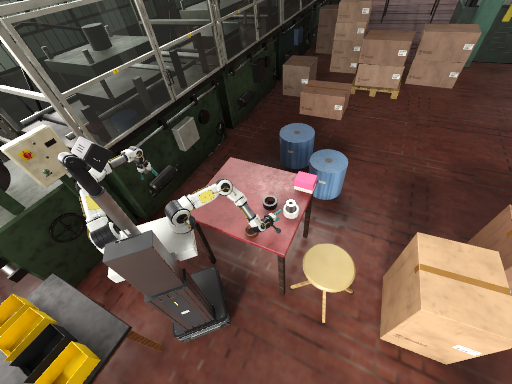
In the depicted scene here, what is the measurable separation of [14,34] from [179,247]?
1.503 m

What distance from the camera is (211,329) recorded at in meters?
1.778

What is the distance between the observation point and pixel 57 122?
2.180 m

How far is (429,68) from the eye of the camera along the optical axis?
13.261 feet

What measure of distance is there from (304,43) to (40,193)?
19.975 ft

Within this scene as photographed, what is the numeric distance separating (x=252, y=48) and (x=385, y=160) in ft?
8.370

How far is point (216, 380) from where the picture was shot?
164.1 centimetres

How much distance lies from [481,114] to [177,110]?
14.427 feet

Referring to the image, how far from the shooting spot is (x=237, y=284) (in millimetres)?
2091

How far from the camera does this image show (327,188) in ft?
8.257

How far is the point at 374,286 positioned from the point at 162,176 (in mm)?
2328

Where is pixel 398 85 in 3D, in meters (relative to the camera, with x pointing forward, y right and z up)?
(4.058, 2.511, 1.876)

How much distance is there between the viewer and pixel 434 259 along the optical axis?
1358 mm

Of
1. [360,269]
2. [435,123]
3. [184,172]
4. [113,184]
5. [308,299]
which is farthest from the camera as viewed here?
[435,123]

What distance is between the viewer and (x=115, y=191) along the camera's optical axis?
8.111ft

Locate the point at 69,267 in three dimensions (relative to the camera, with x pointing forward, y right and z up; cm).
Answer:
(210.1, -170.1, -68.9)

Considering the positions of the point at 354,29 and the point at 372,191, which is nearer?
the point at 372,191

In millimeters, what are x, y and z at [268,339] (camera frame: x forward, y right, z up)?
(1780, 97, -1140)

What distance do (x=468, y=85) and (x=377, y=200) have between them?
11.453 feet

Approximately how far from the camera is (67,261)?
2070 millimetres

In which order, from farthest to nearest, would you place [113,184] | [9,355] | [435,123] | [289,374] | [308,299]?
[435,123], [113,184], [308,299], [289,374], [9,355]

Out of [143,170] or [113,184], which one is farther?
[113,184]

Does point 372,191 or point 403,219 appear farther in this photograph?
point 372,191
